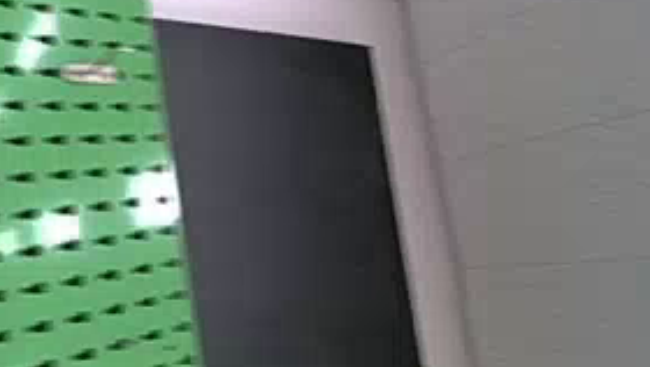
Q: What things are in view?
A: Green panel, dark rectangle with pale border, grey surface
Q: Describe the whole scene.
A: A blurry, tilted close view shows a green panel with rows of dark openings on the left and a flat, dark rectangular area with a pale border in the middle. On the right is a plain grey surface with faint lines across it.
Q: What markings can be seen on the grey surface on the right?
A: It has a few thin, faint lines running across it.
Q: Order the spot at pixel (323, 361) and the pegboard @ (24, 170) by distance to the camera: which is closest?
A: That's the pegboard @ (24, 170).
